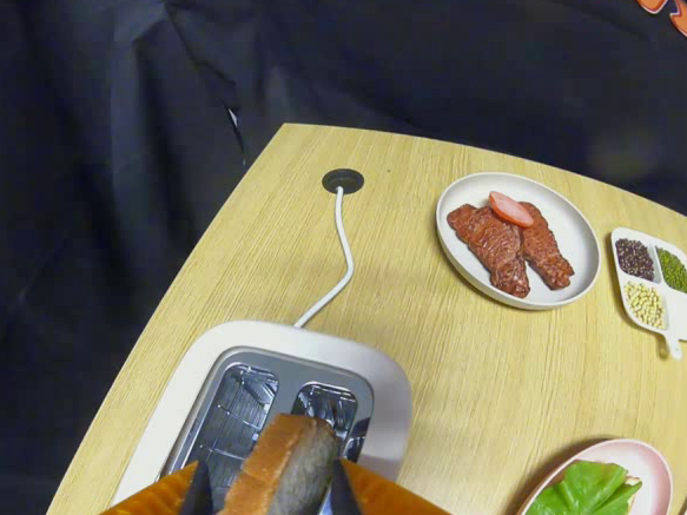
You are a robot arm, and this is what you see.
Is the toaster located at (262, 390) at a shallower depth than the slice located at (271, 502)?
no

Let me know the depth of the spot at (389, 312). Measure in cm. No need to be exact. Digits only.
39

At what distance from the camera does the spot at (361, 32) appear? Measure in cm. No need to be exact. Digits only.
58

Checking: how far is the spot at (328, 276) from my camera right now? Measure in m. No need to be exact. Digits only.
0.43

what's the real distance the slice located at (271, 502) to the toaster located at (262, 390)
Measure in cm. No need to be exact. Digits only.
8

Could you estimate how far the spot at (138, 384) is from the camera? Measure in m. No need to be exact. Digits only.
0.34

